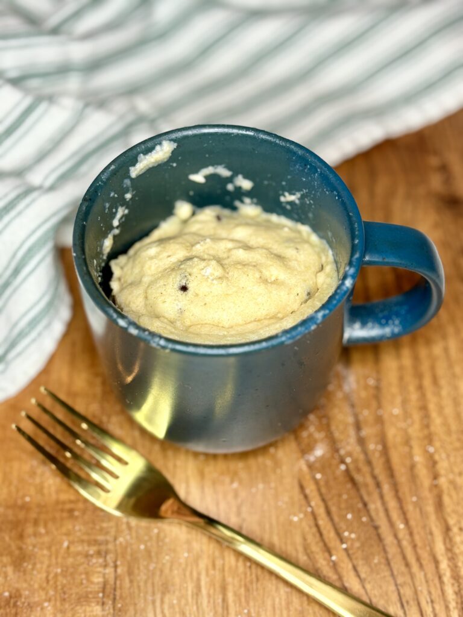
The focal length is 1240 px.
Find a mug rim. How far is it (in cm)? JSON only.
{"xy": [215, 349], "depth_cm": 36.3}
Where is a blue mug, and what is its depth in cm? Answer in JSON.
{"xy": [249, 369], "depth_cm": 37.1}
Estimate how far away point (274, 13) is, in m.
0.500
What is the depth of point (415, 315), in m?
0.425
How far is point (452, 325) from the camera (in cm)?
46.2
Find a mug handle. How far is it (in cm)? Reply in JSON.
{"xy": [405, 303], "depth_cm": 42.9}
